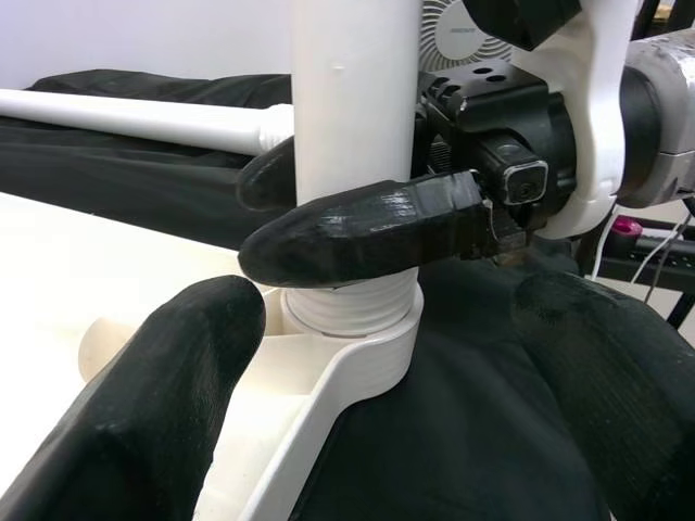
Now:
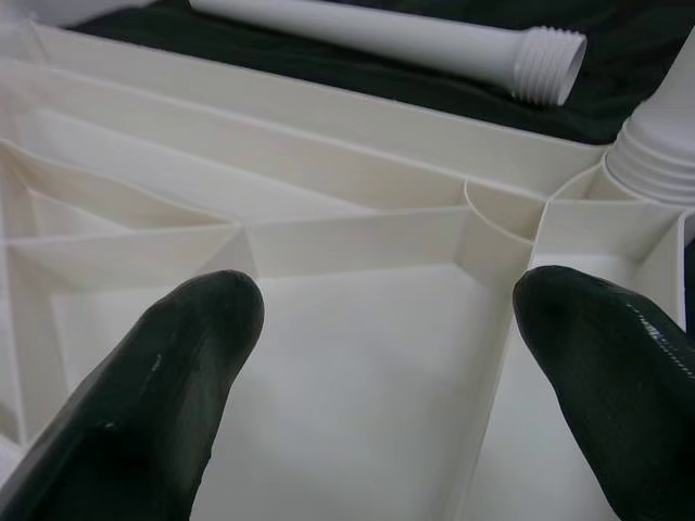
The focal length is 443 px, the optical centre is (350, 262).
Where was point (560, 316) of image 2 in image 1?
on the gripper
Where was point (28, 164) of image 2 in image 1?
out of view
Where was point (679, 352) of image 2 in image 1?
on the gripper
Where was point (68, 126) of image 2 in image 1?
out of view
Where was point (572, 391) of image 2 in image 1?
on the gripper
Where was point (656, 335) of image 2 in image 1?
on the gripper
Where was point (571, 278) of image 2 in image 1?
on the gripper
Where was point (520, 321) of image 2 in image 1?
on the gripper
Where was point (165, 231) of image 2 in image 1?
out of view
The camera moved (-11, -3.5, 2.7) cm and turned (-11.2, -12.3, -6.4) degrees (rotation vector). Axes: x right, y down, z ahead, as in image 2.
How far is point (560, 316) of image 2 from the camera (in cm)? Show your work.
Same point in image 1: it moves with the camera, so can't triangulate
Estimated depth ≈ 8.5 cm
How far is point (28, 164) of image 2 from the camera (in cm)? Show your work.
Same point in image 1: out of view, so can't triangulate
Estimated depth ≈ 23.8 cm
